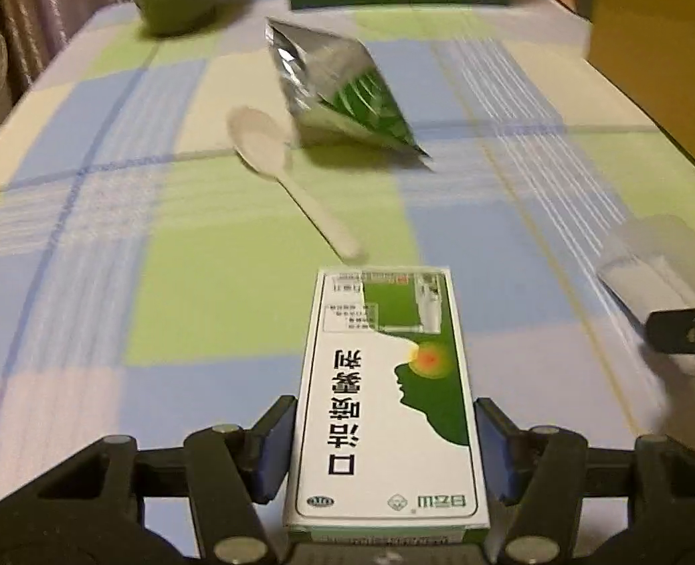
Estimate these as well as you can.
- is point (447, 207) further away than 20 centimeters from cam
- yes
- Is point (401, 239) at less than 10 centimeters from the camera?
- no
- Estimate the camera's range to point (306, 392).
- approximately 14.0 centimeters
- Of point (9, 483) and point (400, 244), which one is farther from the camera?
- point (400, 244)
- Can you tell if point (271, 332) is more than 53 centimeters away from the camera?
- no
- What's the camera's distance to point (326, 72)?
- approximately 32.1 centimeters
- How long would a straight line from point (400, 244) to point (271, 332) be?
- approximately 8.4 centimeters
